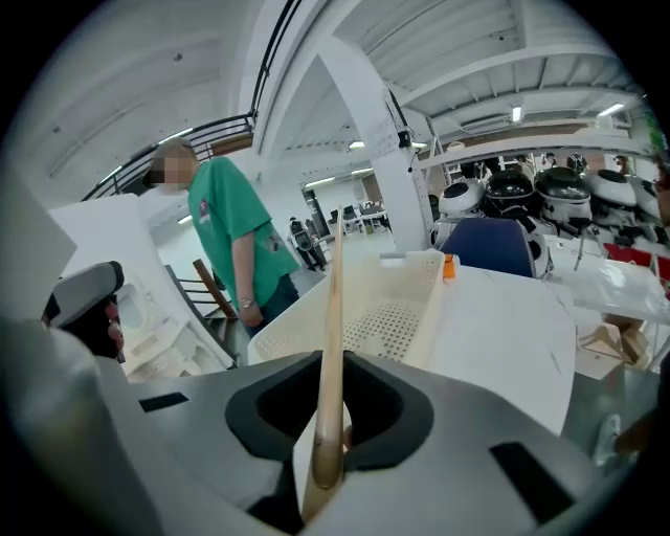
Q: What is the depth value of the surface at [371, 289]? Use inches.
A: 17.5 in.
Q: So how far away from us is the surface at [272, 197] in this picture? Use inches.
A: 147.2 in.
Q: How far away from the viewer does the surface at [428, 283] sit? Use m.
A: 0.332 m.
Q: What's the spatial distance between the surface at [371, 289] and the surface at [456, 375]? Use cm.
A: 29.2 cm.
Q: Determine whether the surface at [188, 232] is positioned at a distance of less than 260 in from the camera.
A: Yes.
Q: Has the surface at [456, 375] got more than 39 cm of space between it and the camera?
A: No.
